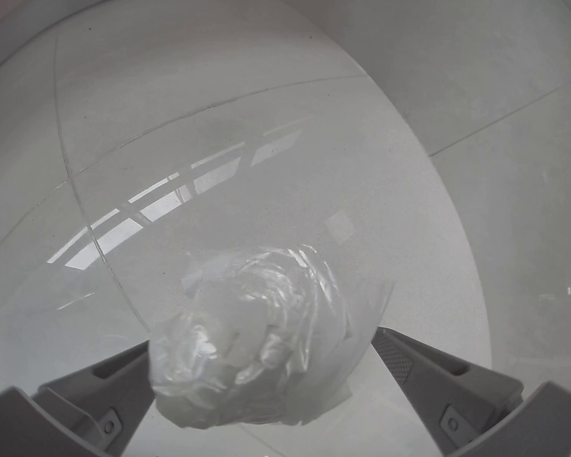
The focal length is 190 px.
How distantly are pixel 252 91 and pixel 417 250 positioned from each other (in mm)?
294

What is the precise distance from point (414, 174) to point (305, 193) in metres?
0.211

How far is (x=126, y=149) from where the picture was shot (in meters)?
0.134

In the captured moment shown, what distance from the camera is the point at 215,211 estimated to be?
15.5 cm

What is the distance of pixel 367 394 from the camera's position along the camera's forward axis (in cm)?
17.1

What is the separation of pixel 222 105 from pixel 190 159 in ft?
0.243

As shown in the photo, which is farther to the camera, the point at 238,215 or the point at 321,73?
the point at 321,73

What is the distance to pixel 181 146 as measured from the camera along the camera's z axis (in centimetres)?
15.4

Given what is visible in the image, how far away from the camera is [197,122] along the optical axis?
0.164 m

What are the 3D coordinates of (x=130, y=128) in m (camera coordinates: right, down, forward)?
(-0.144, -0.096, 0.138)

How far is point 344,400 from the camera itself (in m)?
0.160

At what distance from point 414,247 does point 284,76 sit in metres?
0.288

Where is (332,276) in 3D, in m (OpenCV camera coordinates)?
(0.042, 0.042, 0.168)

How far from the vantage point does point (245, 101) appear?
188mm

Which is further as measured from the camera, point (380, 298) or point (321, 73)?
point (321, 73)

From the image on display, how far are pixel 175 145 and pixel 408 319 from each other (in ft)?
1.075

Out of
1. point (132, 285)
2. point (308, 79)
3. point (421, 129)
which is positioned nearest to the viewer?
point (132, 285)

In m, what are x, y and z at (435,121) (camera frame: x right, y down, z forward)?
(0.263, -0.187, 0.266)

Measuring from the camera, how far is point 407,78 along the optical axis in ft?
0.844

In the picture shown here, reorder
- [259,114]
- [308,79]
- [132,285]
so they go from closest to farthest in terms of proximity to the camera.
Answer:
[132,285] → [259,114] → [308,79]

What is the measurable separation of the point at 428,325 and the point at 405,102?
0.372 metres

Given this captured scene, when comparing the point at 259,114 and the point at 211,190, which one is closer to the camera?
the point at 211,190

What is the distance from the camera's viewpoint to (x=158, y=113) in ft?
0.494
